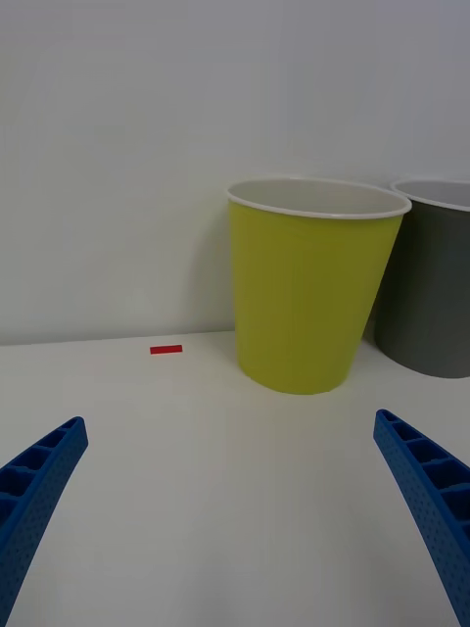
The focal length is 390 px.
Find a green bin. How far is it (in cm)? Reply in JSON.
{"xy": [310, 285], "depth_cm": 39.1}
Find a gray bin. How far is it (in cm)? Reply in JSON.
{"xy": [437, 285], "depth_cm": 46.0}
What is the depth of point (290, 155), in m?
0.501
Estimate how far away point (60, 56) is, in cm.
40.4
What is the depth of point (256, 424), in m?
0.431
